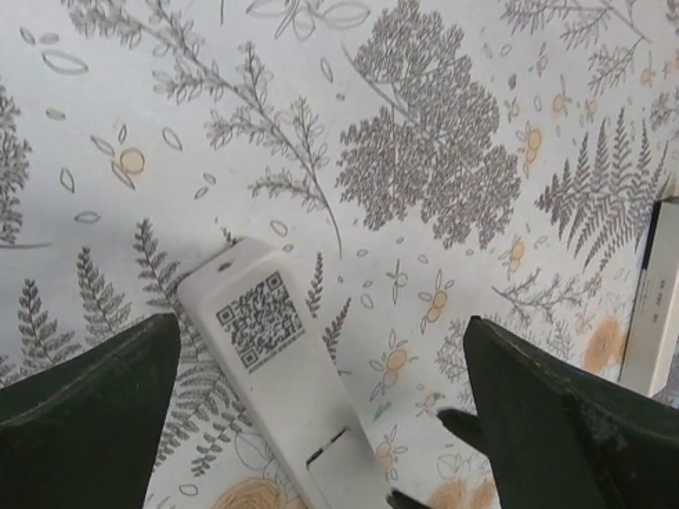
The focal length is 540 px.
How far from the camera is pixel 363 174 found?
21.9 cm

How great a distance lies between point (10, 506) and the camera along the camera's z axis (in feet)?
0.229

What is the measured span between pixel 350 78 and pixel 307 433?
13.7cm

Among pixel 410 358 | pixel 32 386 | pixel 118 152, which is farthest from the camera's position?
pixel 410 358

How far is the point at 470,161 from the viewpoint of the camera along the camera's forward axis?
0.840 ft

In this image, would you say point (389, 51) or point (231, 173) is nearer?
point (231, 173)

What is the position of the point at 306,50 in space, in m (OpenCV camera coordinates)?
(-0.012, -0.071, 0.189)

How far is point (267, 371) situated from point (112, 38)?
4.55 inches

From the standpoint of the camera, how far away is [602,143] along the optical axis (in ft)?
1.053

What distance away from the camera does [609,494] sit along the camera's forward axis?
0.075 meters

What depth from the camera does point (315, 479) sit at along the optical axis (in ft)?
0.722

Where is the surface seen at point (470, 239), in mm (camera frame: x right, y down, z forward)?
(65, -7, 272)

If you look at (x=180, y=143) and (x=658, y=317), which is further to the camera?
(x=658, y=317)

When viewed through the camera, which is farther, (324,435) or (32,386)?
(324,435)

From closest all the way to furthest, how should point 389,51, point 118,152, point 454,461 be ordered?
1. point 118,152
2. point 389,51
3. point 454,461

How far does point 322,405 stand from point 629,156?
261mm

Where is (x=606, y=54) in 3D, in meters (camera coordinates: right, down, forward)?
(0.146, -0.109, 0.299)

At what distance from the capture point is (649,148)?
357 millimetres

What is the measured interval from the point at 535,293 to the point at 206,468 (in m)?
0.211

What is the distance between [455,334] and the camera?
11.25 inches

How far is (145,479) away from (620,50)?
12.56 inches

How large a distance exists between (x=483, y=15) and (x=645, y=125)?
173 mm

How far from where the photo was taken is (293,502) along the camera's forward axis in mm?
247
